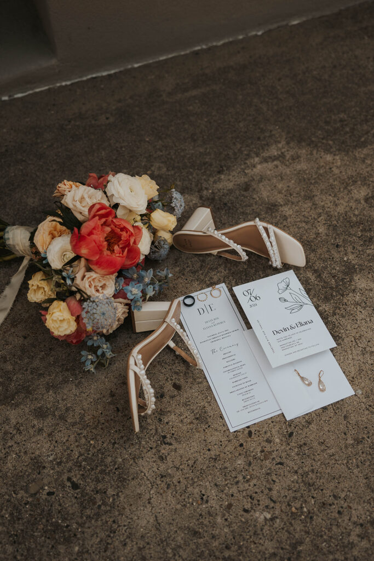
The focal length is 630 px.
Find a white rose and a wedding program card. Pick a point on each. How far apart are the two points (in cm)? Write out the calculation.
White rose: at (83, 200), depth: about 107.4 cm
Wedding program card: at (229, 359), depth: about 123.0 cm
Difference across the image: about 38.8 cm
Depth difference = 123.0 - 107.4 = 15.6 cm
Straight-line distance = sqrt(difference across the image^2 + depth difference^2) = sqrt(38.8^2 + 15.6^2) = 41.8 cm
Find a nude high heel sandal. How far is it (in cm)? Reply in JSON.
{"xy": [237, 240], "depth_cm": 131.2}
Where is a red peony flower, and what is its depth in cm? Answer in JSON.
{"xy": [107, 240], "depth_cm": 106.4}
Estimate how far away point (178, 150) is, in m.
1.499
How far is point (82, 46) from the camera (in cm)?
153.9
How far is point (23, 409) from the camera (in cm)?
119.0
